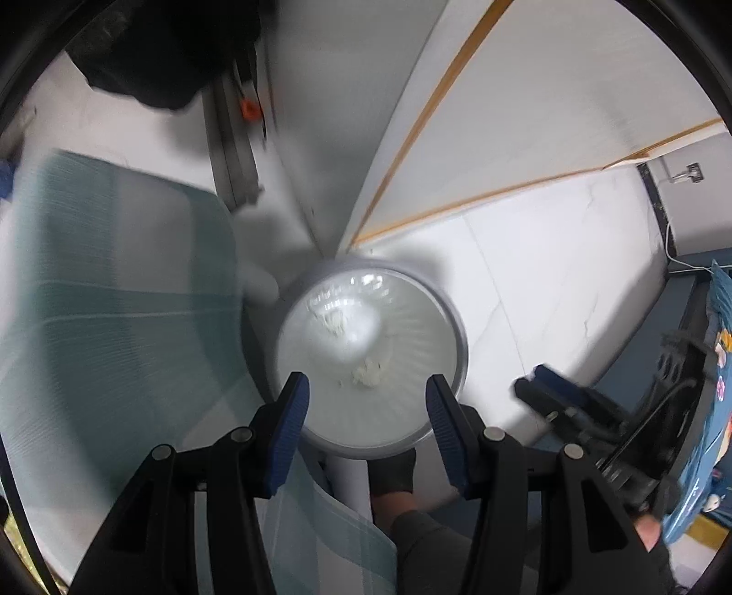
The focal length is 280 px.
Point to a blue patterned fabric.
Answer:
[718, 412]

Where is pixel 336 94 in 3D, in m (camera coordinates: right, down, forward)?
(-0.019, -0.150, 0.150)

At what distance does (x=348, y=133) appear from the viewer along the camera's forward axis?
169 mm

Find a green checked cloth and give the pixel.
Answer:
[119, 298]

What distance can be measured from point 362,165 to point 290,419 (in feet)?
0.55

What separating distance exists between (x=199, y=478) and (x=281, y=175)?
509mm

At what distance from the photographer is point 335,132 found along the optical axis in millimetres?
188

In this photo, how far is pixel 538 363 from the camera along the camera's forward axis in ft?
1.83

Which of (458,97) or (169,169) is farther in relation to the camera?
(169,169)

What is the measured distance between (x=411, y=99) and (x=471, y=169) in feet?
0.57

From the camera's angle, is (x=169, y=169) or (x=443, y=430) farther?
(x=169, y=169)

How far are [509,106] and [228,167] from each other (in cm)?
48.6

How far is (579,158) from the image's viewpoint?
320 millimetres

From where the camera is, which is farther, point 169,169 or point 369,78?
point 169,169

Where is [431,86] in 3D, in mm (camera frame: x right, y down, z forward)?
(30, -102, 94)

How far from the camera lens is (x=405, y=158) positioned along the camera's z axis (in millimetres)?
171

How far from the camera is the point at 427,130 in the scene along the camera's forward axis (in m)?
0.14

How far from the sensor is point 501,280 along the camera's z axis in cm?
54.2

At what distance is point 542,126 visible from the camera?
0.545ft

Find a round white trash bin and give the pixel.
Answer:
[451, 330]
